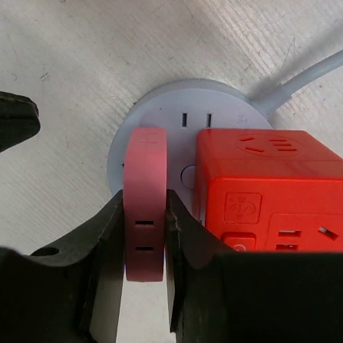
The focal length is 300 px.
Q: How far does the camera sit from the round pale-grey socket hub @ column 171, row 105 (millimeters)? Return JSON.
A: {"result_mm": 155}
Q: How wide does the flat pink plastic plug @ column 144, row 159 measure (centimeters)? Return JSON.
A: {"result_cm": 1.6}
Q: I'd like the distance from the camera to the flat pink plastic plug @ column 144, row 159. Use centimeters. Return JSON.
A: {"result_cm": 11.6}
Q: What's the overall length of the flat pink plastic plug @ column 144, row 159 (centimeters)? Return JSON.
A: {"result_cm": 6.8}
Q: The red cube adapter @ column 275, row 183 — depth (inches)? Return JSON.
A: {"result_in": 4.1}
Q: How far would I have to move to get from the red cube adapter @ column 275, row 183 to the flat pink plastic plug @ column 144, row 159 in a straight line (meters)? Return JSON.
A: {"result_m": 0.048}
